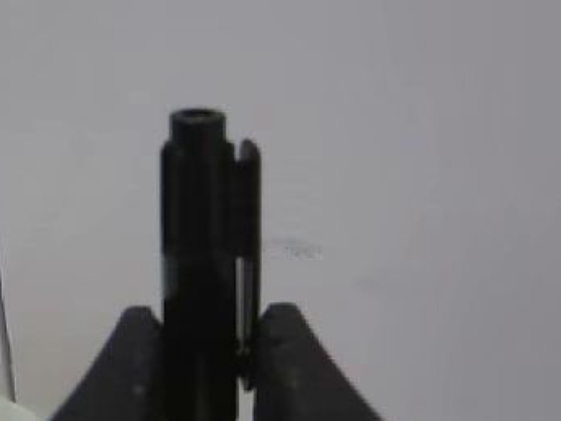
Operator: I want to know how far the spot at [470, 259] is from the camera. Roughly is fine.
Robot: 25 centimetres
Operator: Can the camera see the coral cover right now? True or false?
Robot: False
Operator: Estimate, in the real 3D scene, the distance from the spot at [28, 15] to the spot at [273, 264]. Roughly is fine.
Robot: 13 centimetres
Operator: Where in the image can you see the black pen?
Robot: [197, 381]
